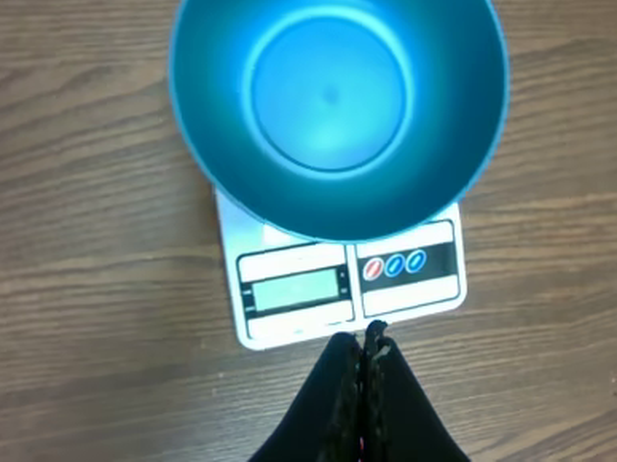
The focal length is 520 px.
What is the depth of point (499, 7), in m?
0.38
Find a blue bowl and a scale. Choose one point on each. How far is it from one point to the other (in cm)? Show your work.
Blue bowl: at (340, 56), depth ≈ 31.6 cm
Scale: at (311, 289), depth ≈ 32.6 cm
Difference across the image ≈ 14.5 cm
Depth difference = 32.6 - 31.6 = 1.0 cm
Distance = √(difference across the image² + depth difference²) = √(14.5² + 1.0²) = 14.5 cm
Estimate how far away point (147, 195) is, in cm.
32.5
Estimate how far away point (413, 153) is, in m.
0.32
